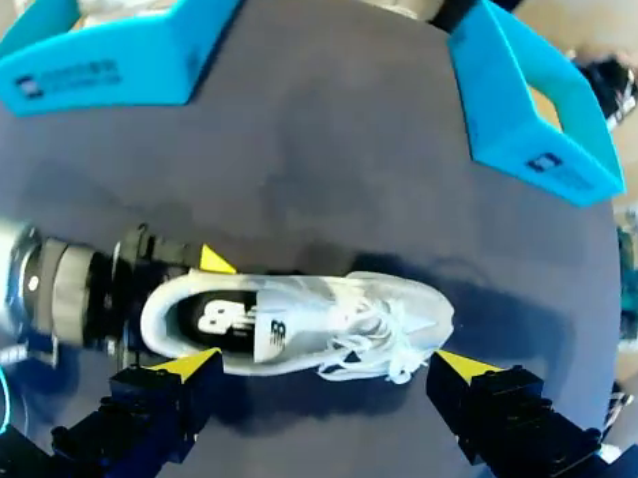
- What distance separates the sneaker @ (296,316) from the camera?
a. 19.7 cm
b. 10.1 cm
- a.
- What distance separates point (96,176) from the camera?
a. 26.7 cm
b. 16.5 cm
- a.
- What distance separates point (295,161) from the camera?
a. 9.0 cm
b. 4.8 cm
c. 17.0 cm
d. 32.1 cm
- d.
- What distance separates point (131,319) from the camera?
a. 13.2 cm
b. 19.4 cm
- b.
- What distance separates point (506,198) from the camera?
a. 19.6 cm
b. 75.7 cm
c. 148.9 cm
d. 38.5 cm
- d.
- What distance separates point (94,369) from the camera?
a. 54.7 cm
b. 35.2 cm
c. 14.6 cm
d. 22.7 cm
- d.
